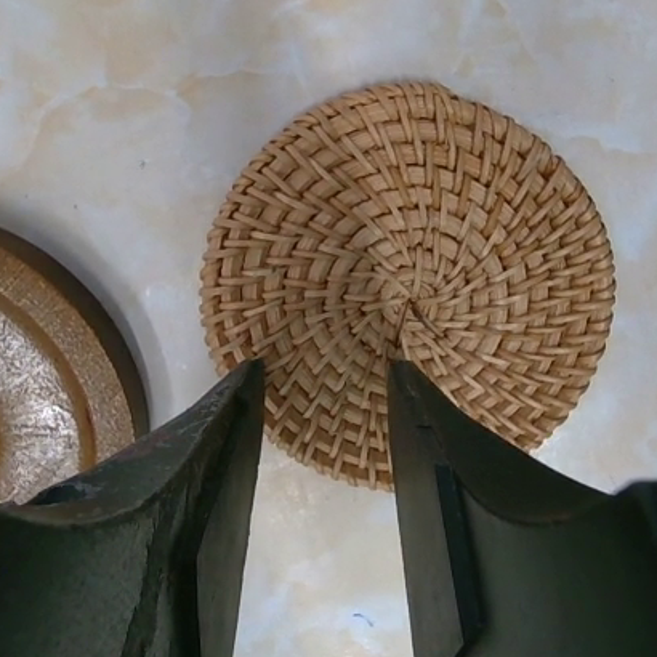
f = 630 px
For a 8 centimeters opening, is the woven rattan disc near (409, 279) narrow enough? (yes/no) No
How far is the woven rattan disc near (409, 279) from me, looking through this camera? 0.148 meters
